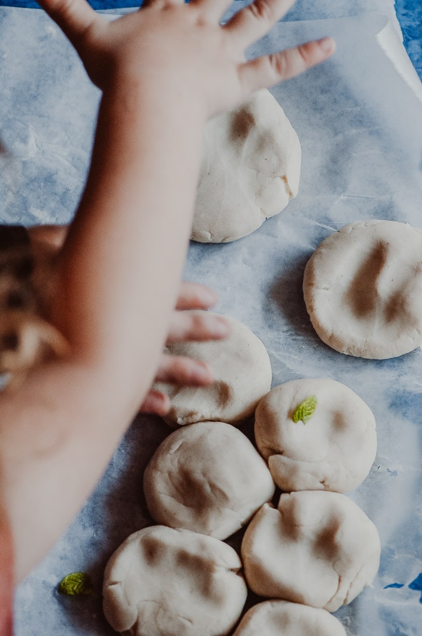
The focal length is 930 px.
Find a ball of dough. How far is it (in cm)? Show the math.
Pixel: (246, 170)
Endpoints: (217, 241), (274, 98)
Span in the image = sqrt((274 - 217)**2 + (241 - 98)**2) = 154 px
True span ~ 6.7 cm
Depth = focal length * true span / span in the image = 930 * 6.7 / 154 = 40.5 cm
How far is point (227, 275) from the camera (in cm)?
41.2
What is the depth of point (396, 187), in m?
0.414
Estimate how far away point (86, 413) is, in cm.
25.7
